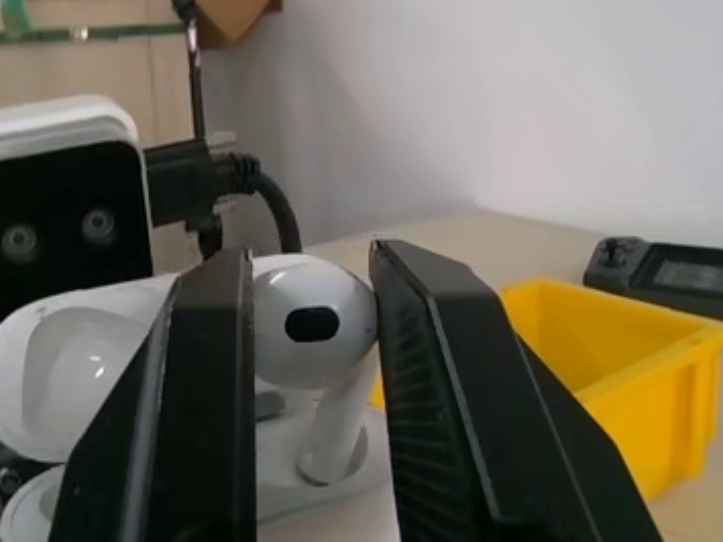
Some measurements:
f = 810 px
### What's the length of the vector from the case @ (292, 471) to the spot at (80, 202)? (in inches)
3.8 inches

### What's the length of the vector from the spot at (117, 109) to the earbuds @ (308, 327)? (in inches)
4.4 inches

### What's the length of the vector from the spot at (56, 223) to the spot at (654, 396)? (in inches)
11.8 inches

